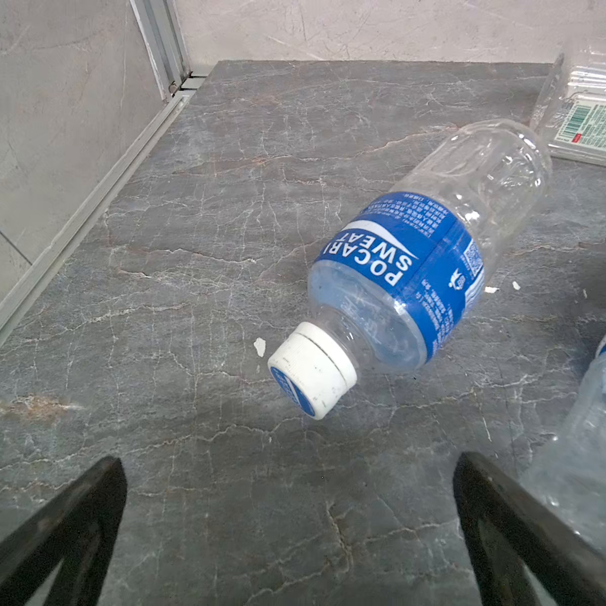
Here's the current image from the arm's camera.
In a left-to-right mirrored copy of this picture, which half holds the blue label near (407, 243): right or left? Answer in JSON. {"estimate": "left"}
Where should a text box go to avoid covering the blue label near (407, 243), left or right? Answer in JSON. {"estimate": "left"}
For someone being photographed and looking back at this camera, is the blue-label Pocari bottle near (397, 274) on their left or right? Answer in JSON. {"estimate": "left"}
